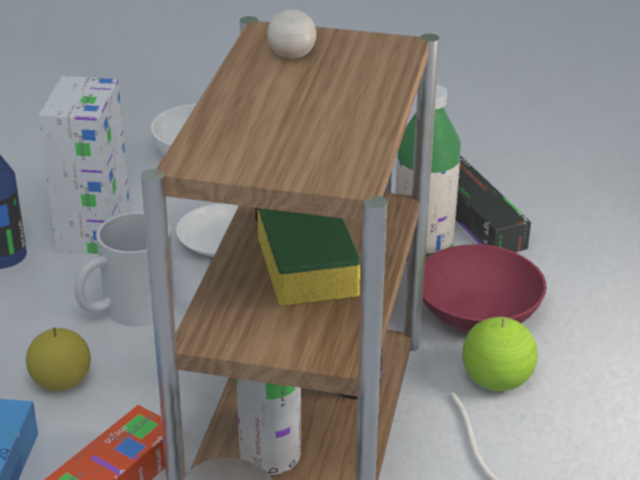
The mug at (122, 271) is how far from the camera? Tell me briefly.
It's about 126.1 centimeters away.
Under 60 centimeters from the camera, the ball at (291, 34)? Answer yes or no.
No.
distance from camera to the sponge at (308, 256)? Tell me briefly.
The camera is 102.9 centimeters from the sponge at (308, 256).
